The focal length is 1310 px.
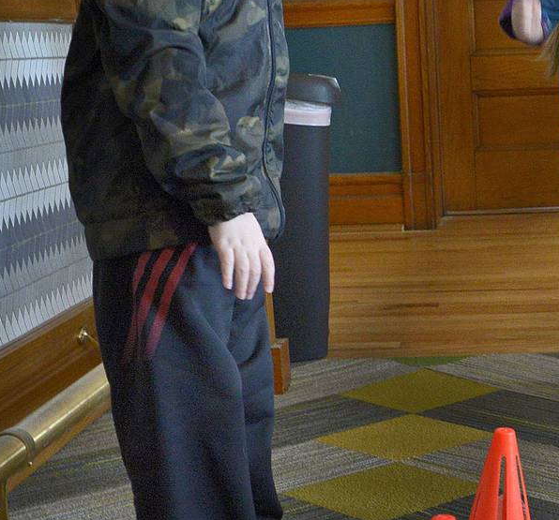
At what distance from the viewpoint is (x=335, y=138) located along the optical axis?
5.01 m

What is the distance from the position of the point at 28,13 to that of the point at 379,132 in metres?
2.77

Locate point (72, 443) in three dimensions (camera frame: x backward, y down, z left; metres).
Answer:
(-2.30, 0.32, 0.36)

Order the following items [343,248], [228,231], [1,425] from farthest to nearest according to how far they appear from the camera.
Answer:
1. [343,248]
2. [1,425]
3. [228,231]

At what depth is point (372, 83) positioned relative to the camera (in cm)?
494

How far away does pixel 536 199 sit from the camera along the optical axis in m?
5.15

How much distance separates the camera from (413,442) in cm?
221

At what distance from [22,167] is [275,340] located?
63cm

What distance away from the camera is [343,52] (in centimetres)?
492

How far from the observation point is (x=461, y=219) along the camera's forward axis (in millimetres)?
5074

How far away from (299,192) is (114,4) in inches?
59.0

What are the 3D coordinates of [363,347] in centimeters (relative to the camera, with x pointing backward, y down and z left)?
(-299, 20, -19)

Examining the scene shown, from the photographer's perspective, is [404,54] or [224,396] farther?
[404,54]

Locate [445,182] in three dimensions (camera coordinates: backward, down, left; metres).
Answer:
(-5.20, -0.31, -0.66)

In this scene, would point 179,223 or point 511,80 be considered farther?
point 511,80

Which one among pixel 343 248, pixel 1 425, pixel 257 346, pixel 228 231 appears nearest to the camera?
pixel 228 231

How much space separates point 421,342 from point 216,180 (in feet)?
5.74

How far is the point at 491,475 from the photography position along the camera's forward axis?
4.99 ft

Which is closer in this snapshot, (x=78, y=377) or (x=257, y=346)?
(x=257, y=346)

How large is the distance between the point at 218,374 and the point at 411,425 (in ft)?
3.14

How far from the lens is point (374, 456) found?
214 cm

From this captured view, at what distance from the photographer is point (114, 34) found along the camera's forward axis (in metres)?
1.32

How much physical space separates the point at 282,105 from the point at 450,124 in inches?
145
